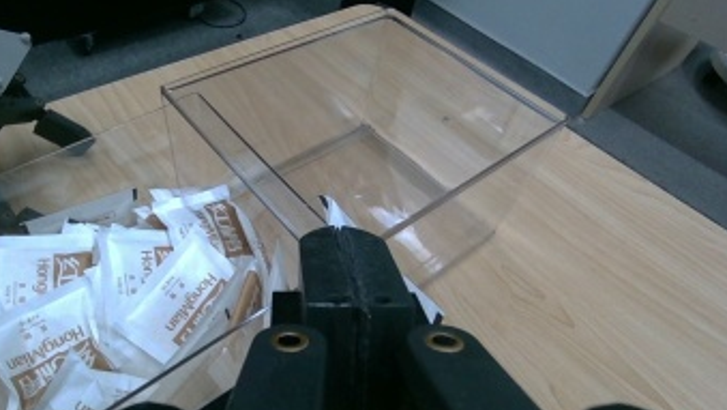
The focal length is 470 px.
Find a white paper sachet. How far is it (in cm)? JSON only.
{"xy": [157, 323], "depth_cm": 23.5}
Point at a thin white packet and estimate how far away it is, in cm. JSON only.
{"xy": [37, 262], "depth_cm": 24.4}
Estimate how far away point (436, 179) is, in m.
0.394
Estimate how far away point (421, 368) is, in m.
0.066
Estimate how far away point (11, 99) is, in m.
0.332
